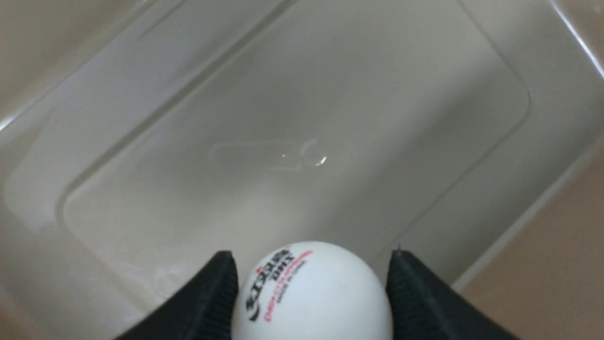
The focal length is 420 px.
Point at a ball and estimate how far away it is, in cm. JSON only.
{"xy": [311, 296], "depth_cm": 8.9}
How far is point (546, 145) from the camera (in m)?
0.182
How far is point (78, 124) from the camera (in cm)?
15.0
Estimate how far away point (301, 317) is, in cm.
8.7
